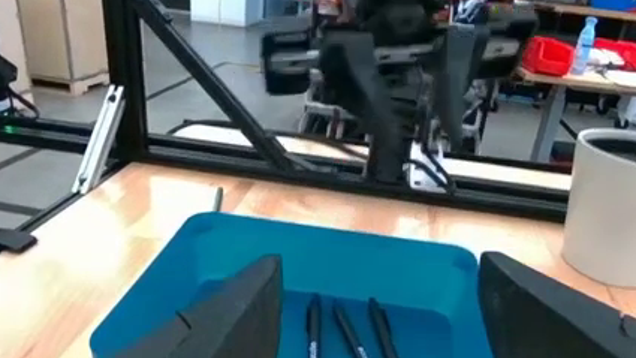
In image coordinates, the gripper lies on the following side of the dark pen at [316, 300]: right.
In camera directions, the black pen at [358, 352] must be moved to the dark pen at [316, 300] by 34 millimeters to the left, 28 millimeters up and 54 millimeters forward.
